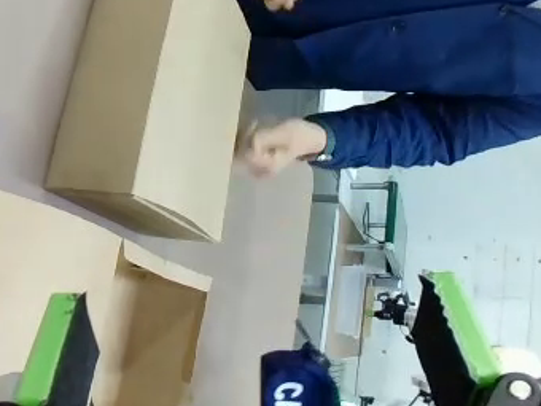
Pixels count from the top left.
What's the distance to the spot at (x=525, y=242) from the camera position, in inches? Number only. 122.5
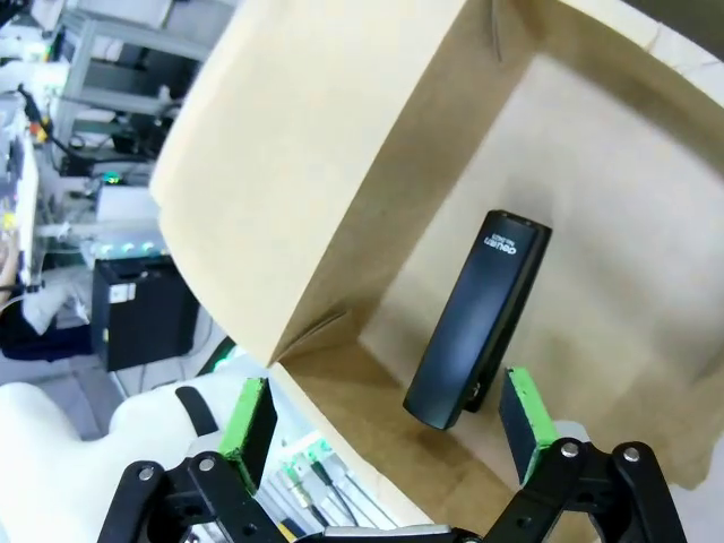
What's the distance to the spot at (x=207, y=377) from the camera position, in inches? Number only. 15.9
